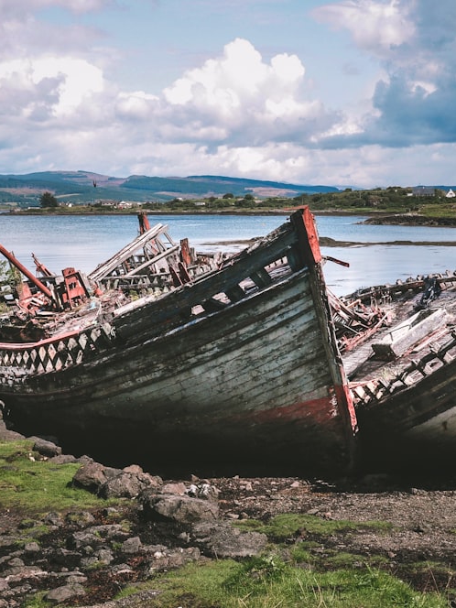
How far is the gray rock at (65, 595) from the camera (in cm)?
703.5
